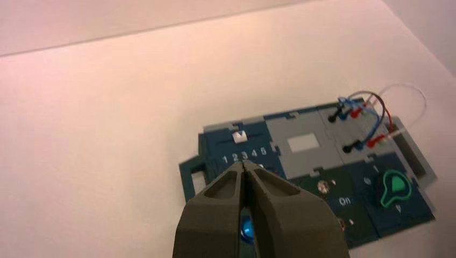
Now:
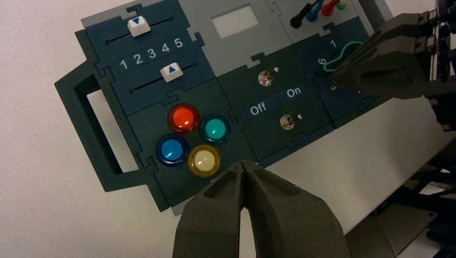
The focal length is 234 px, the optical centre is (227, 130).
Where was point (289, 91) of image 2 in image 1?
[341, 199]
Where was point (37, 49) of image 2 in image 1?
[157, 136]
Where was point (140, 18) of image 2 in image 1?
[243, 131]
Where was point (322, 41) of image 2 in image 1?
[367, 166]
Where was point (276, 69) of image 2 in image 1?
[333, 181]
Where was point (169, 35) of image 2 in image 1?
[257, 145]
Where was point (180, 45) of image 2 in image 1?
[264, 152]
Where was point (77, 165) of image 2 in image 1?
[161, 226]
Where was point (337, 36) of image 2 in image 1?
[380, 164]
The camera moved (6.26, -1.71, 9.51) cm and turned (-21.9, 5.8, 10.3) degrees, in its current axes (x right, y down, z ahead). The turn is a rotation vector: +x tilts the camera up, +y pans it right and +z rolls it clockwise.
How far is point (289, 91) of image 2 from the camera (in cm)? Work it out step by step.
Same point in image 1: (341, 199)
Lens distortion: small
Corrected for the turn = (341, 199) rotated by (21.9, -5.8, -10.3) degrees = (313, 89)
Parallax in x = 313 - 289 = 24 px
Pixels from centre = 313 - 227 = 86 px
Depth = (focal length * move right - pixels from centre * move ahead) / parallax = (234 * 6.26 - 86 * 9.51) / 24 = (1464.84 - 817.86) / 24 = 646.98 / 24 = 27.0 cm
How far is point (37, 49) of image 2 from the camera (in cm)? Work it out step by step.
Same point in image 1: (157, 136)
Lens distortion: small
Corrected for the turn = (157, 136) rotated by (21.9, -5.8, -10.3) degrees = (119, 58)
Parallax in x = 119 - 37 = 82 px
Pixels from centre = 119 - 227 = -108 px
Depth = (focal length * move right - pixels from centre * move ahead) / parallax = (234 * 6.26 - (-108) * 9.51) / 82 = (1464.84 - (-1027.08)) / 82 = 2491.92 / 82 = 30.4 cm
